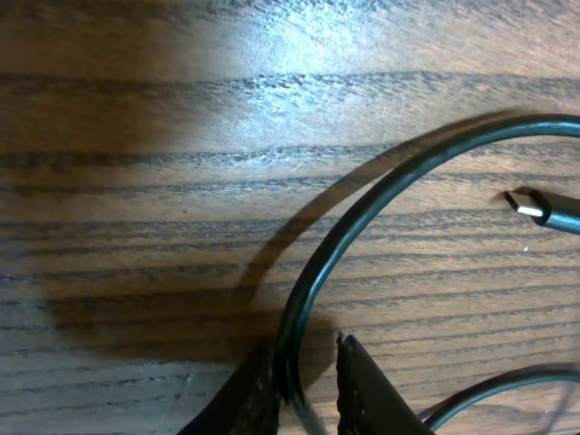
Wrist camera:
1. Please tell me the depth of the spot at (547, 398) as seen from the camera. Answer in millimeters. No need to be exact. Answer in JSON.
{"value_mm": 144}
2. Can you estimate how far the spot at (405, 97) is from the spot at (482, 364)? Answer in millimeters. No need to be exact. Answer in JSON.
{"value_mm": 93}
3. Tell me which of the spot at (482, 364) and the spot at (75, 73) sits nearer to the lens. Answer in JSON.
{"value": "spot at (75, 73)"}
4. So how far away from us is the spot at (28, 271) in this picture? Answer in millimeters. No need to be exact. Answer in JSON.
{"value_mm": 74}
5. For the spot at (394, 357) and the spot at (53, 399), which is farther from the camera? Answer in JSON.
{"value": "spot at (394, 357)"}
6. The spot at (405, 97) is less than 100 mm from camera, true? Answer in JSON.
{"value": true}
